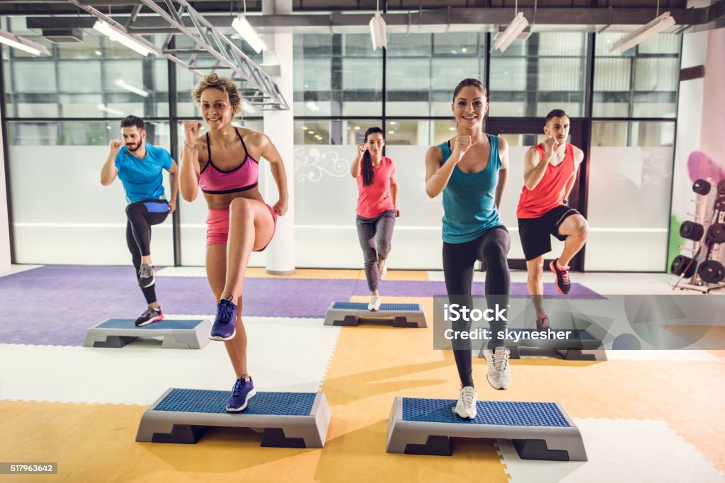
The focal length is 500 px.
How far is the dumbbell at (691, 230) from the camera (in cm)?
628.1
